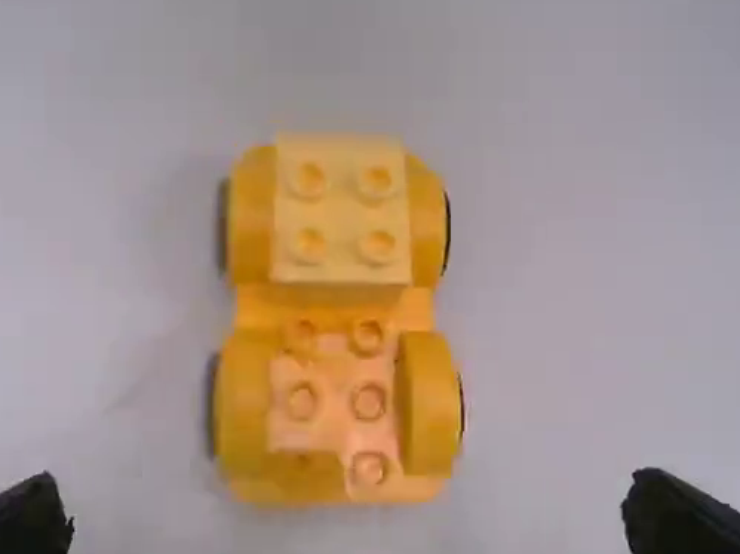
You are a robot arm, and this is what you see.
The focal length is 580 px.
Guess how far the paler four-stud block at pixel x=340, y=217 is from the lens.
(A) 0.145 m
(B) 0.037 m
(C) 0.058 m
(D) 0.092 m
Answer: (A) 0.145 m
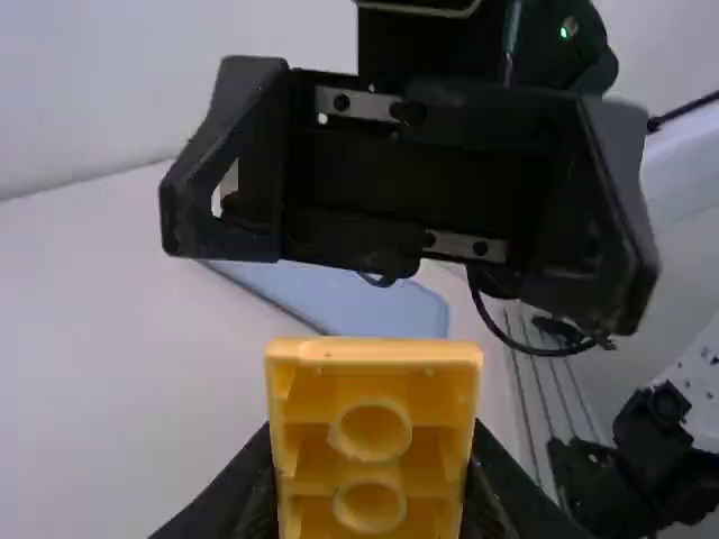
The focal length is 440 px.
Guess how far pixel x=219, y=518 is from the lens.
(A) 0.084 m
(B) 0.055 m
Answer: (B) 0.055 m
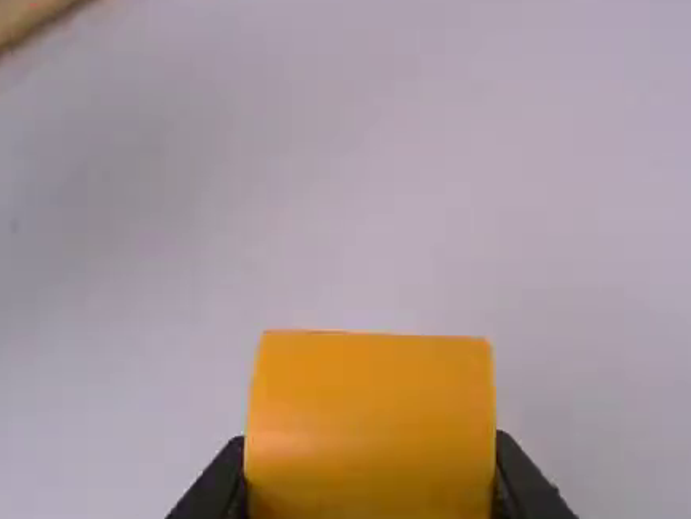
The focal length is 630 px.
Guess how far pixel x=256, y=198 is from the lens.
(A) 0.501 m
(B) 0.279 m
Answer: (B) 0.279 m
